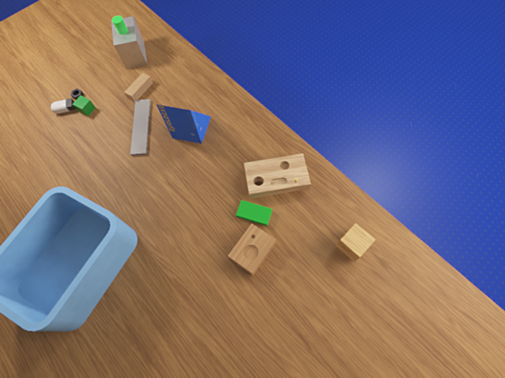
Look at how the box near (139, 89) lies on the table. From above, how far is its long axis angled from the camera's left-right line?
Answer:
58°
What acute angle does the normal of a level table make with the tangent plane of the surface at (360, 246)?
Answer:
90°
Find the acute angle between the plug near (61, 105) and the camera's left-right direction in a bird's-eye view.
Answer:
13°
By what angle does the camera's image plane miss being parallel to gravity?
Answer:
66°
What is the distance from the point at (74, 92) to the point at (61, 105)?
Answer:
42mm
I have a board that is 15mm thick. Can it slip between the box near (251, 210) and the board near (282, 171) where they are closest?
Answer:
no
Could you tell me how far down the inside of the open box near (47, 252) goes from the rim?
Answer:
70mm
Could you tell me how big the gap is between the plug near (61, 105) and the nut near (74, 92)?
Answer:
6mm
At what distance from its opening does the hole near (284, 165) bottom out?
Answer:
9mm
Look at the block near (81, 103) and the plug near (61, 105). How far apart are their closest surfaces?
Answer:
7mm
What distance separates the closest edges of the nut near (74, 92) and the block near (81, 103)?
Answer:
16mm
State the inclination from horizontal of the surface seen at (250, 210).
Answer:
0°
